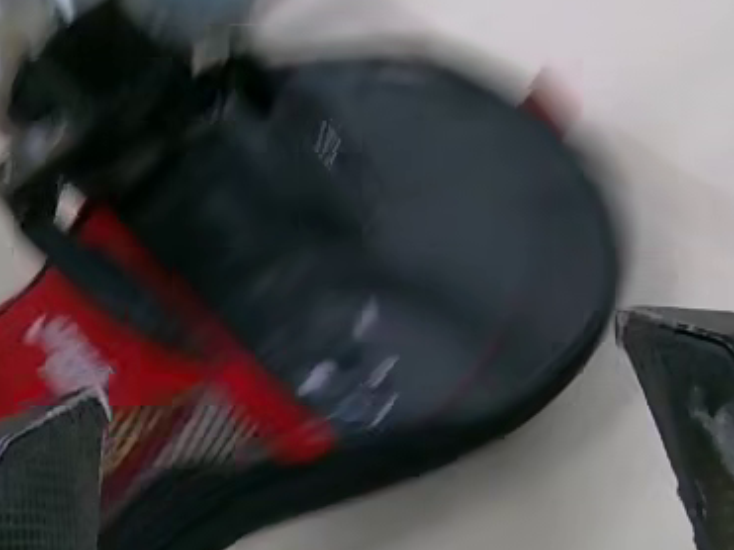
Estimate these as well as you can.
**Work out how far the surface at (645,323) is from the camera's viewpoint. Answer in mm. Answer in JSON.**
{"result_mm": 100}

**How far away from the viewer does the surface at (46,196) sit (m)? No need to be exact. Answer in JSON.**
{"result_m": 0.24}

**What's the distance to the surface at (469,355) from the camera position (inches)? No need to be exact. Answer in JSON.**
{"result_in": 9}

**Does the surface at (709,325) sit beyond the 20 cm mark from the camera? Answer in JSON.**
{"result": false}

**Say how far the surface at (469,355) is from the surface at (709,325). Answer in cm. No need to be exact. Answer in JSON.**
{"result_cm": 16}

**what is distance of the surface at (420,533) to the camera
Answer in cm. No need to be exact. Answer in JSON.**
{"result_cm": 21}

